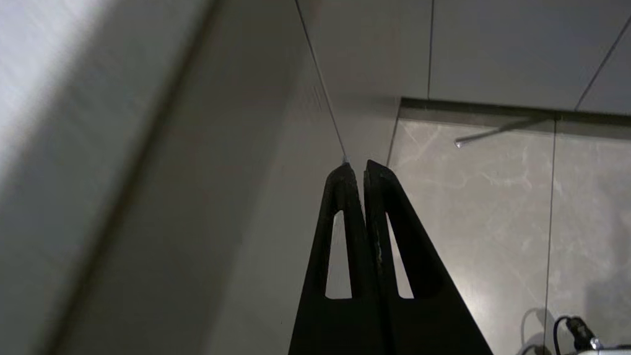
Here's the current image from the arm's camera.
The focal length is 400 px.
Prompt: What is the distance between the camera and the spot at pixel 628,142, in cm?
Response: approx. 88.9 centimeters

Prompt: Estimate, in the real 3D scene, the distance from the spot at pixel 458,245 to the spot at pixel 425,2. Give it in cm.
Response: approx. 49.9 centimeters

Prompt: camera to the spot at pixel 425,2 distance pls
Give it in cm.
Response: approx. 70.6 centimeters

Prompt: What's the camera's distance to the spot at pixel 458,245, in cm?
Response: approx. 87.7 centimeters

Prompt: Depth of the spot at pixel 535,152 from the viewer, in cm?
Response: approx. 92.7 centimeters

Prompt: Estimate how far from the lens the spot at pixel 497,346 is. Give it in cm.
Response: approx. 78.4 centimeters

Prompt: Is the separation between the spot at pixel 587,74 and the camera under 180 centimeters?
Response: yes

